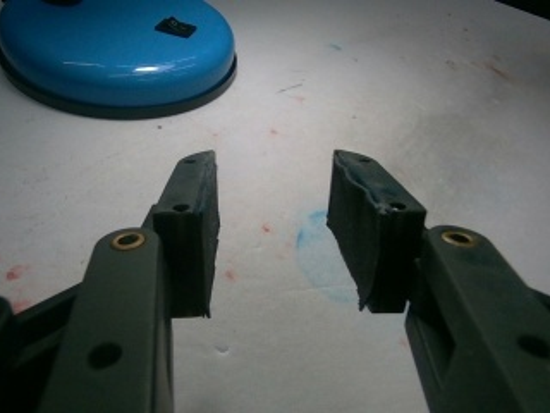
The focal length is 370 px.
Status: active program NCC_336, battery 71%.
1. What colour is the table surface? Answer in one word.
White
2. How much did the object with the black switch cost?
I can't tell its price from the photo.
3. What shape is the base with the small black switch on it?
It is rounded, like a disc or oval with a smooth edge.
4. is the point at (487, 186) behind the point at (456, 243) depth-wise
yes
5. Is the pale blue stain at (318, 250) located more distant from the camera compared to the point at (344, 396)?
yes
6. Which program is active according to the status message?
NCC_336
